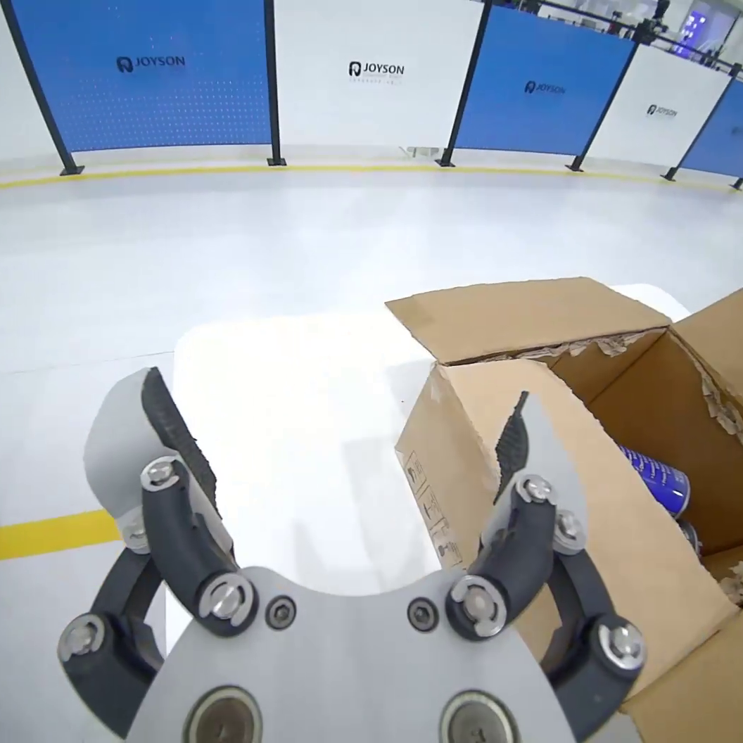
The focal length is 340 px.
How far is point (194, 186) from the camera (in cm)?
217.7
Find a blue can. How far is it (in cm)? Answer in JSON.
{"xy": [669, 486], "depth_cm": 33.2}
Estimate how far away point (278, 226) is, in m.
1.964
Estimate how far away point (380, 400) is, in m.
0.442
